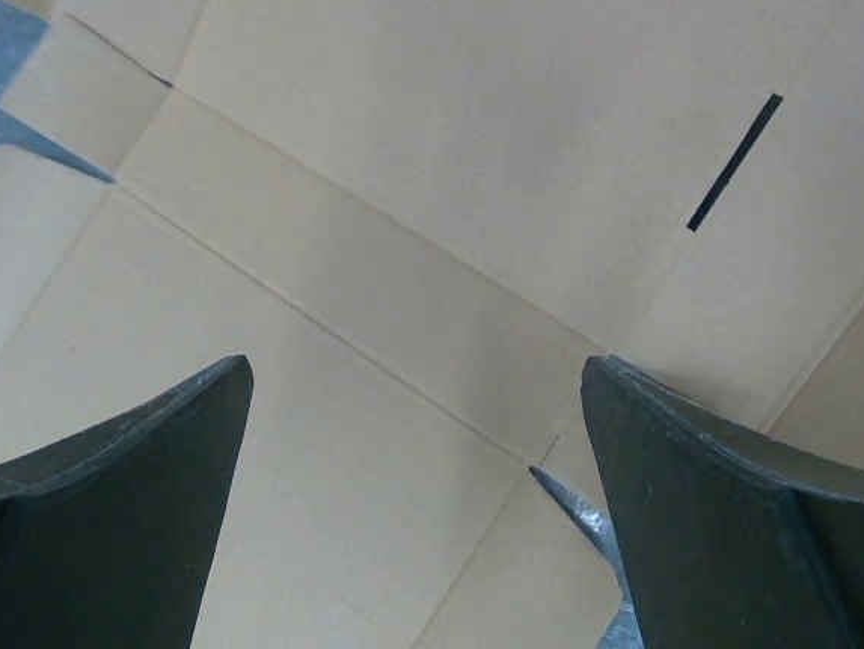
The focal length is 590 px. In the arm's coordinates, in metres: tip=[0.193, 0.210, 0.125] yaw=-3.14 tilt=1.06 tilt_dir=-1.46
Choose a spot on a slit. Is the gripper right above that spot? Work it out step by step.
Slit: at (775, 98)
Where the gripper would land: (466, 381)
Offset right in the picture: about 0.138 m
Offset up in the picture: about 0.120 m
Picture right, in the arm's axes = (cos(yaw), sin(yaw)) = (cos(-3.14), sin(-3.14)) = (-1.000, -0.002)
Picture up, in the arm's axes = (-sin(yaw), cos(yaw)) = (0.002, -1.000)
Move = offset right * picture right + offset up * picture up = 0.138 * (-1.000, -0.002) + 0.120 * (0.002, -1.000) = (-0.138, -0.120) m
New position = tip + move = (0.193, 0.210) + (-0.138, -0.120) = (0.055, 0.090) m
Distance to move = sqrt((-0.138)^2 + (-0.120)^2) = 0.183 m
Lined up (within 0.02 m)? 0.183 >= 0.02, so no
